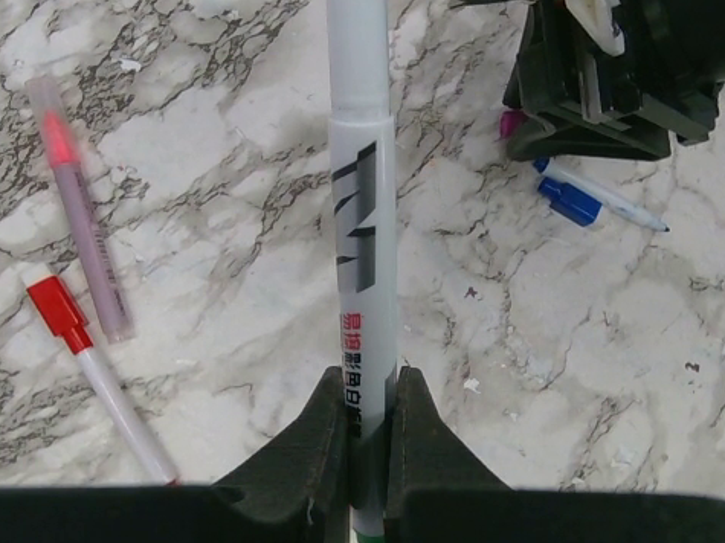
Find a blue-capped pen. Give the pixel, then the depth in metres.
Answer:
(612,203), 0.318 metres

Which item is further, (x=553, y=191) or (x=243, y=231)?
(x=553, y=191)

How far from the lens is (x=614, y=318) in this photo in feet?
1.03

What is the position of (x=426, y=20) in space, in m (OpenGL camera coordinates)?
(0.034, 0.132, -0.320)

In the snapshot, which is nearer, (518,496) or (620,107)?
(518,496)

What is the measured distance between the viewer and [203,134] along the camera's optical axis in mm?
291

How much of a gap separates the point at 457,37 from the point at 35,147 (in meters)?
0.21

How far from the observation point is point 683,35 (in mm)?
186

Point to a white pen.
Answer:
(364, 208)

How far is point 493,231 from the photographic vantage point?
1.015 feet

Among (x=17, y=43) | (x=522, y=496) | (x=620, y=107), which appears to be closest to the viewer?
(x=522, y=496)

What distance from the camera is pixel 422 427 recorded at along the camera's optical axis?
10.0 centimetres

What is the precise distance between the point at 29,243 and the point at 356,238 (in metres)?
0.23

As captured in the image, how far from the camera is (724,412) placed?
1.044ft

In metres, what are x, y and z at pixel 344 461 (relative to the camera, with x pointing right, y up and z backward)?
(-0.003, -0.028, -0.087)

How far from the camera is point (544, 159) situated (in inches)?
12.42

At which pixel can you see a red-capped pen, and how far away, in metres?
(96,375), 0.260 metres

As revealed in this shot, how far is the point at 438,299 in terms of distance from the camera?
299 millimetres

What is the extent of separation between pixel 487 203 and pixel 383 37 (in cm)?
23.5

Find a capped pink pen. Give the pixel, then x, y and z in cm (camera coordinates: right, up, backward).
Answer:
(81,208), at (-12.0, 2.7, -26.7)

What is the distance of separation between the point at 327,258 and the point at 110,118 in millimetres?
117
